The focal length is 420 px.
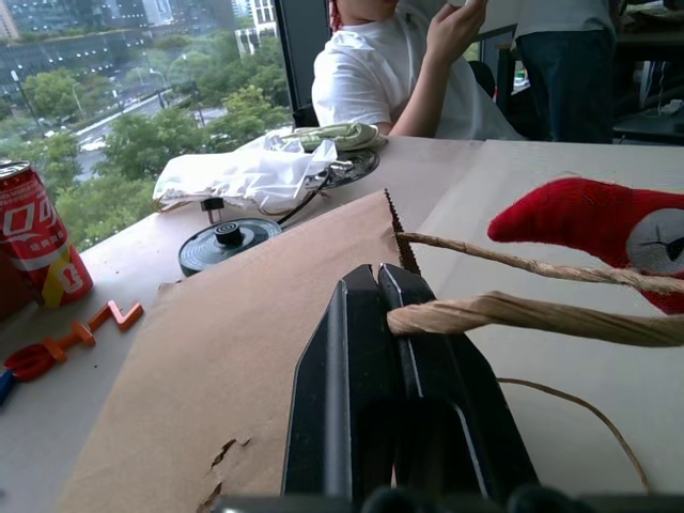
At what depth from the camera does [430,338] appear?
0.066m

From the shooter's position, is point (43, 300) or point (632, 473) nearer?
point (632, 473)

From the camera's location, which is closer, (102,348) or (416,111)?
(102,348)

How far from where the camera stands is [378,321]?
0.068m

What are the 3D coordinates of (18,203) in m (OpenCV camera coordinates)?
(-0.307, -0.051, 0.384)

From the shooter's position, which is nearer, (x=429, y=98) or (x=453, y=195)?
(x=453, y=195)

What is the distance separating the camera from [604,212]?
16.0cm

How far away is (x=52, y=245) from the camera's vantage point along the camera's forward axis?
41.8cm

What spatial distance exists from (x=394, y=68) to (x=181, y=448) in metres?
0.903

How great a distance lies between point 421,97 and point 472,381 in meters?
0.850

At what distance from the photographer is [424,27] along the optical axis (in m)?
0.889

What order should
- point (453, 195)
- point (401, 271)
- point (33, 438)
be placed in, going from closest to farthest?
point (401, 271) < point (33, 438) < point (453, 195)

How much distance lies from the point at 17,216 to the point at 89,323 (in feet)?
0.391

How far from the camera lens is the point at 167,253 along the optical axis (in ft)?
1.668

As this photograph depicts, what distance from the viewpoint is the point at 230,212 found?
0.580 metres

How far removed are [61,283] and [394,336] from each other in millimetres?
480

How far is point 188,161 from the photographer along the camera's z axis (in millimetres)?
641

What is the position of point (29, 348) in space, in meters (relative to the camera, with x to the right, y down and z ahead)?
(-0.292, 0.083, 0.378)

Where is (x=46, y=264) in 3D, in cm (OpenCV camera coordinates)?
(-30.6, 0.6, 41.9)

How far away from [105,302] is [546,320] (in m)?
0.477

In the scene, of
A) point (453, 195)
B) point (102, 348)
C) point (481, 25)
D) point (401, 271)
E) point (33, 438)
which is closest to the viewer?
point (401, 271)

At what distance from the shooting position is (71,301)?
17.62 inches

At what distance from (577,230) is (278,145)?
601mm
